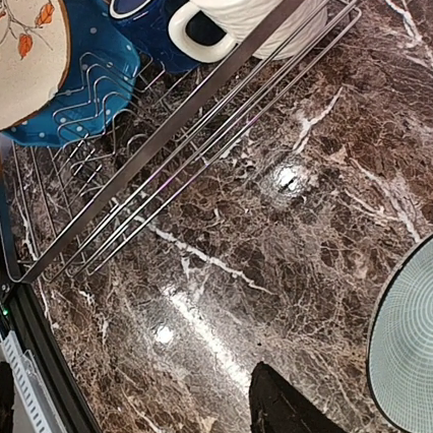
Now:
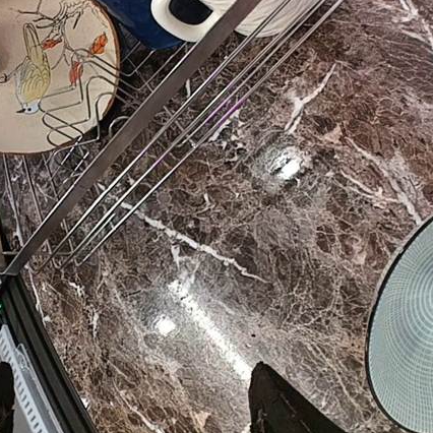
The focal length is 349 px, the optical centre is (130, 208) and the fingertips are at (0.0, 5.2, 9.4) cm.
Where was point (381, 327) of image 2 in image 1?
[380, 336]
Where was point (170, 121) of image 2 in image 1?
[186, 141]
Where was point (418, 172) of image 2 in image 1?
[417, 192]
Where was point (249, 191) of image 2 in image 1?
[258, 207]
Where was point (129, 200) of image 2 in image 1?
[141, 213]
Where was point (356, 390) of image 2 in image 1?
[356, 397]
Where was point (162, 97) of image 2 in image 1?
[180, 119]
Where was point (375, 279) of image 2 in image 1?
[376, 292]
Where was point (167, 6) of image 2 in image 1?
[184, 29]
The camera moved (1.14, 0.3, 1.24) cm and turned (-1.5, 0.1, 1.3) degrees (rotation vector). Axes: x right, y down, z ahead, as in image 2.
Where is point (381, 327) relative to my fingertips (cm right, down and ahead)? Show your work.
Same point in image 1: (380, 336)
Lens distortion: too large to triangulate
Depth by eye ≈ 12.0 cm
Right of the camera ≈ 11.0 cm
Down from the camera ≈ 5.2 cm
Offset = (right, down, depth) - fingertips = (11.0, 5.2, 12.0) - (0.0, 5.2, 9.4) = (11.0, 0.0, 2.6) cm
Between the fingers? no
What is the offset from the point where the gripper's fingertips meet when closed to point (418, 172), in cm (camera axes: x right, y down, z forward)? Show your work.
Same point in image 1: (417, 192)
Lens distortion: too large to triangulate
Depth by eye ≈ 17.4 cm
Right of the camera ≈ 18.9 cm
Down from the camera ≈ -2.4 cm
Offset = (right, down, depth) - fingertips = (18.9, -2.4, 17.4) - (0.0, 5.2, 9.4) = (18.9, -7.6, 8.0) cm
Between the fingers? no
